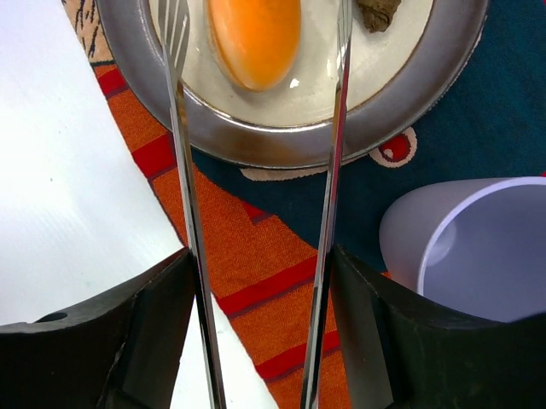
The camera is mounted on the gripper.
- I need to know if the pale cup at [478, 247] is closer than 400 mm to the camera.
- Yes.
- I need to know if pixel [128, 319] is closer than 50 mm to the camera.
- No.
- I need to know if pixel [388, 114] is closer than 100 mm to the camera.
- No.
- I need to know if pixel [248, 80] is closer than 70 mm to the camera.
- No.
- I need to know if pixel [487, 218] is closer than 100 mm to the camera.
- No.
